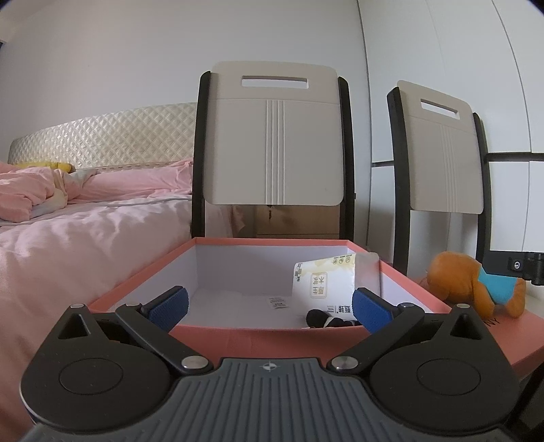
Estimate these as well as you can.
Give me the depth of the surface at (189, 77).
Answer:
120.9 centimeters.
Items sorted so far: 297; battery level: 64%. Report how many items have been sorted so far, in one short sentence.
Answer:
So far, 297 items have been sorted.
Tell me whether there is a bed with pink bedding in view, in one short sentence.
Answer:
Yes, there is a bed with pink bedding on the left.
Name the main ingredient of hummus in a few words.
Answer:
Chickpeas
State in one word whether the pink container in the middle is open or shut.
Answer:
Open
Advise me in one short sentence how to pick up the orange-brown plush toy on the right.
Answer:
Grip its soft body gently and lift it without pulling on any small parts.
